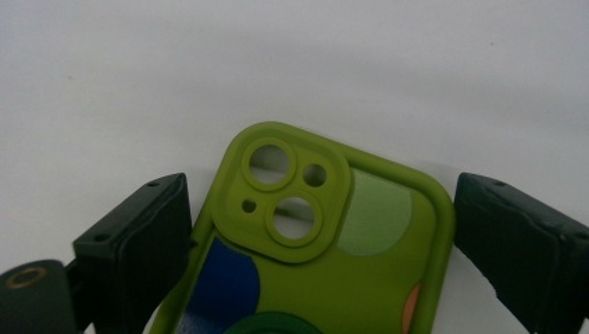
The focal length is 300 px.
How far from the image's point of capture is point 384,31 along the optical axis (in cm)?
12.3

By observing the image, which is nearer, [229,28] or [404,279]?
[404,279]

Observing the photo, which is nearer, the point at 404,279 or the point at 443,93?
the point at 404,279

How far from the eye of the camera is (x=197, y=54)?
12.0cm

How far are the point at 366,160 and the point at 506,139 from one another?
0.057 metres

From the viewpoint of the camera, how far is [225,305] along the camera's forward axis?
8.2cm

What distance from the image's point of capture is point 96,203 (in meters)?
0.107

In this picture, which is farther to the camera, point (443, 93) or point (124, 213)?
point (443, 93)

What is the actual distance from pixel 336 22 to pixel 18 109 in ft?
0.420

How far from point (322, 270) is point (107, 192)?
8.0 centimetres

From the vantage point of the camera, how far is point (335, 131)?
113 mm

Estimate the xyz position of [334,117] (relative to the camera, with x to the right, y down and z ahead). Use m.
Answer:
(0.015, -0.019, 0.114)

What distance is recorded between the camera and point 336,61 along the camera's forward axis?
0.120 m

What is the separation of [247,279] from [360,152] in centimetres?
5.5

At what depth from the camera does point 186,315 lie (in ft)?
0.261

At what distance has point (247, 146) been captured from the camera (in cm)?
10.4

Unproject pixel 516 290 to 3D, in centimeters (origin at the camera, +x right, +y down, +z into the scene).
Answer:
(5.0, 2.8, 6.7)

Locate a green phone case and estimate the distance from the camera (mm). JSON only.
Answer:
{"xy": [313, 265], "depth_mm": 95}
